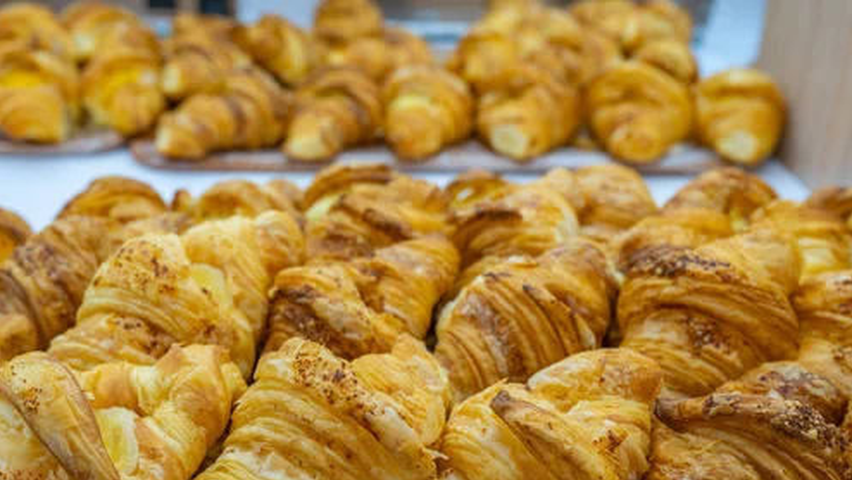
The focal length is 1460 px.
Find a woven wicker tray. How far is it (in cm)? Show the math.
Position in the image: (432, 166)
Edge pixels: (131, 151), (716, 161)
Apparent size = sqrt((716 - 131)**2 + (161 - 151)**2) = 585 px
True size ~ 39.9 cm
Distance = focal length * true size / apparent size = 1460 * 39.9 / 585 = 99.6 cm
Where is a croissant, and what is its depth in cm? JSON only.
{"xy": [54, 473], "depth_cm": 50.1}
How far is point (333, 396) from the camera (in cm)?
50.3
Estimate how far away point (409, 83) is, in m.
1.021
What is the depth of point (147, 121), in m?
1.026
